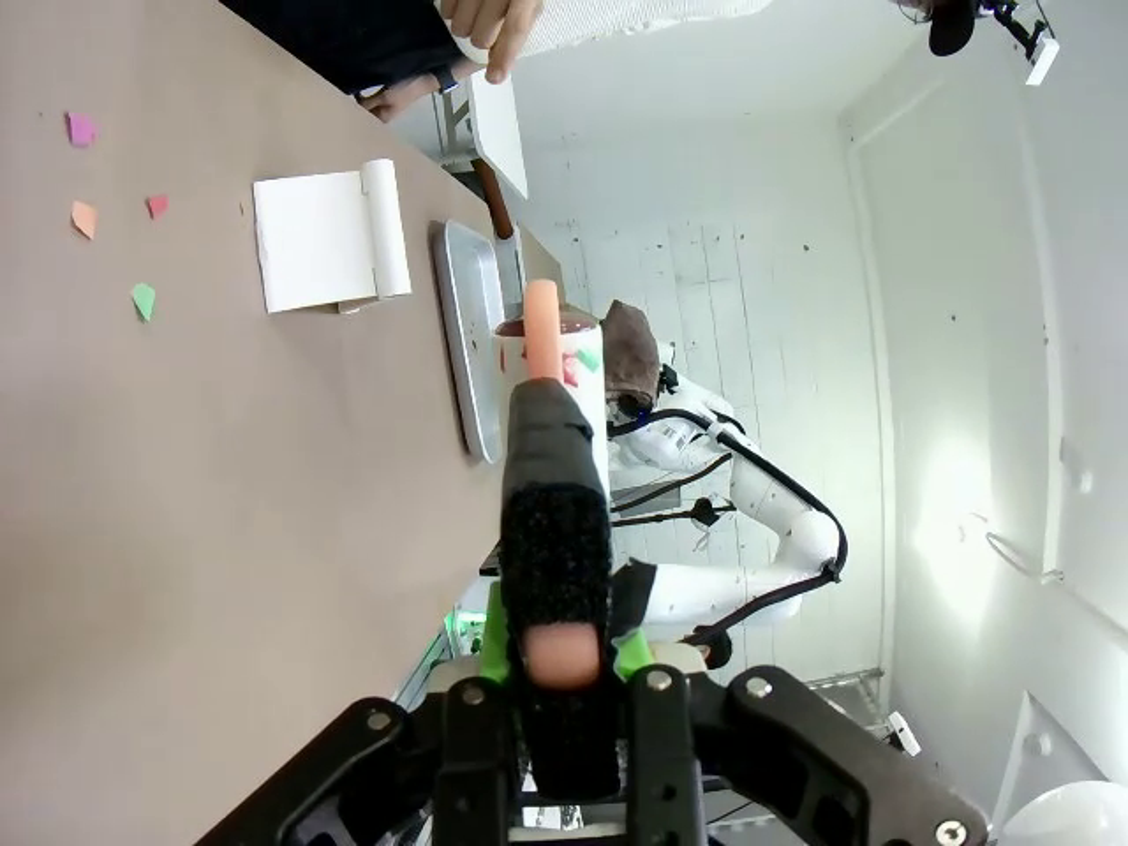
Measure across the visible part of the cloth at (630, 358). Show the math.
Actual span ≈ 16.4 cm
Edge pixels: (628, 305), (633, 398)
Apparent span = √((633 − 628)² + (398 − 305)²) = 93 px
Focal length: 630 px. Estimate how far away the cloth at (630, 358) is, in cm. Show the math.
Distance = focal length × actual span / apparent span = 630 × 16.4 / 93 = 111.1 cm
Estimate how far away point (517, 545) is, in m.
0.108
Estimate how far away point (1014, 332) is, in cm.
227.8
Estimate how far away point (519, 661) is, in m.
0.117
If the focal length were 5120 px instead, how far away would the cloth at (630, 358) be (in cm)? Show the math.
Distance = focal length × actual span / apparent span = 5120 × 16.4 / 93 = 902.9 cm
